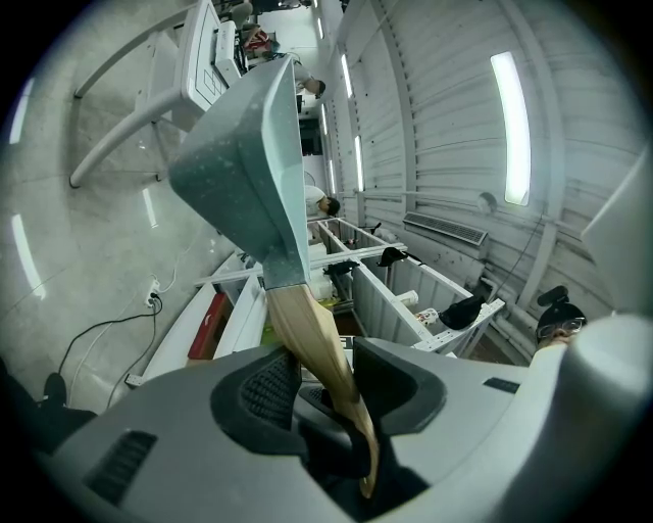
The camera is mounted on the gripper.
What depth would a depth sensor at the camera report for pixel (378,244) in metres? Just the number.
1.71
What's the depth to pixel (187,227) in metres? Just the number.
1.18
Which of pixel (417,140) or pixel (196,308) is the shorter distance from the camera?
pixel (196,308)
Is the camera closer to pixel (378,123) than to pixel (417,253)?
No.
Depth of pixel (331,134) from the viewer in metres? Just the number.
4.28
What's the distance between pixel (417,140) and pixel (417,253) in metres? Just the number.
1.75
